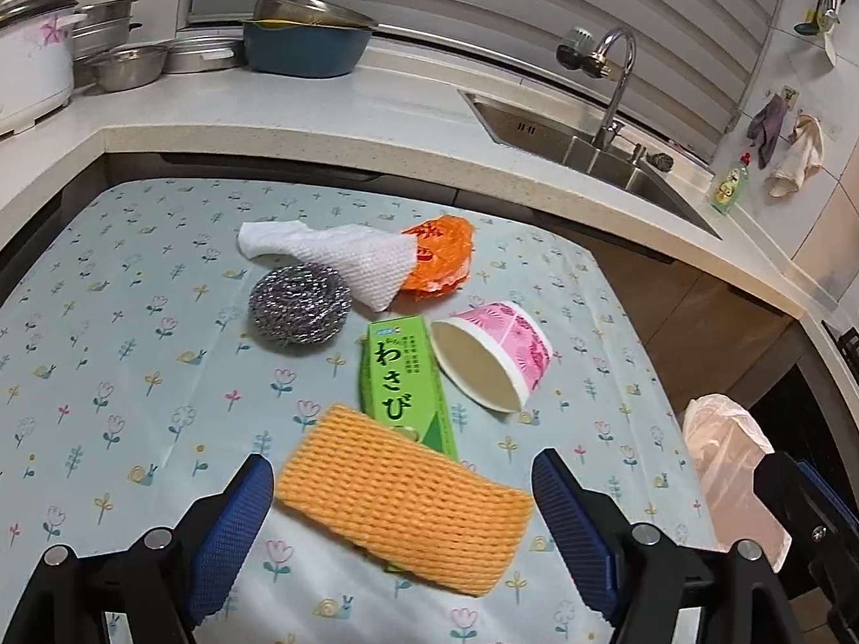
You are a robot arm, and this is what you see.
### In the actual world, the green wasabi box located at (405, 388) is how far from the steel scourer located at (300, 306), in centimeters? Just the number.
8.8

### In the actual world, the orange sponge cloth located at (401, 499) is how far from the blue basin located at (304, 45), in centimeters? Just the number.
73.6

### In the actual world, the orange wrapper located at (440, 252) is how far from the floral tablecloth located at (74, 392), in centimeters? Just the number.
32.5

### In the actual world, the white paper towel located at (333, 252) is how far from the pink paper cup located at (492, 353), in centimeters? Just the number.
14.4

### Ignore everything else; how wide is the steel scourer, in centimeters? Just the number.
7.3

